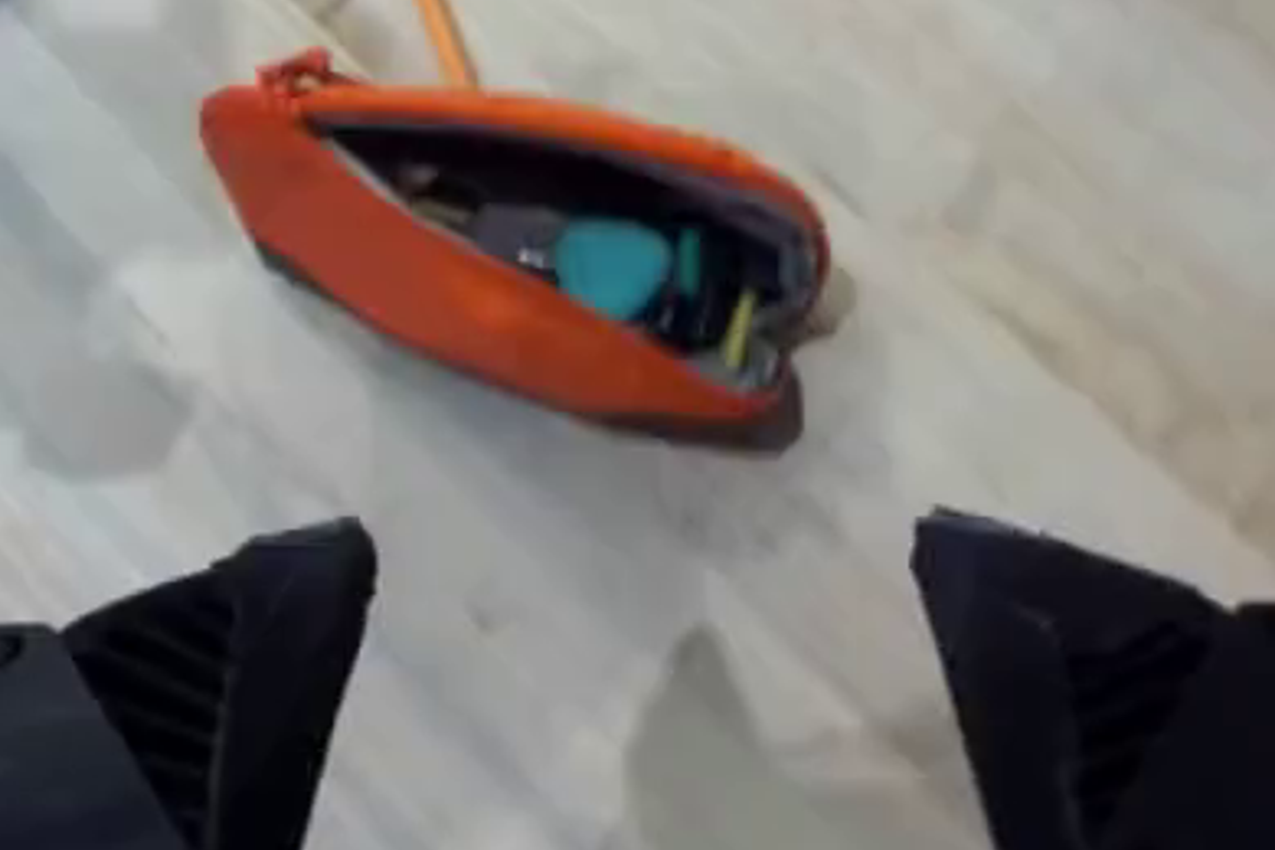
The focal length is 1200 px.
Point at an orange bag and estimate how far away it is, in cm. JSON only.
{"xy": [449, 243], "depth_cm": 37.4}
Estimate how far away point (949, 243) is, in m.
0.44
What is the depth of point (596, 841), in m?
0.43
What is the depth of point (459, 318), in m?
0.40
